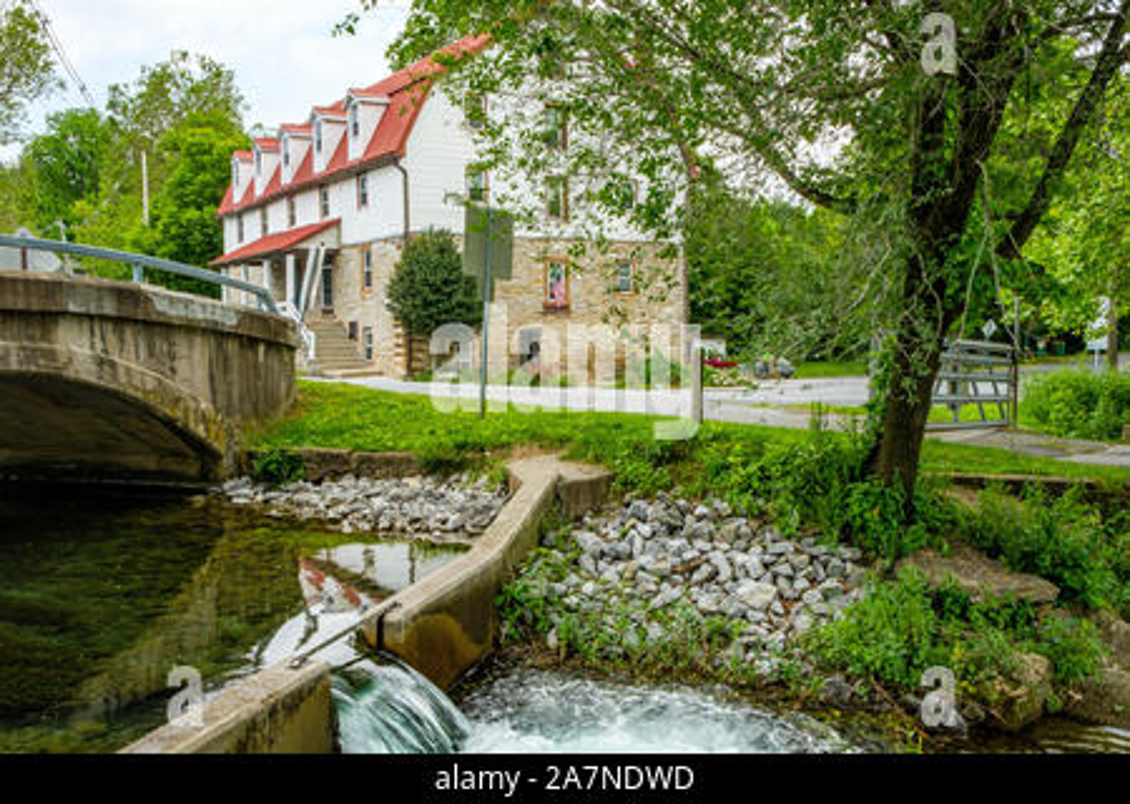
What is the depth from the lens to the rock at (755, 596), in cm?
631.1
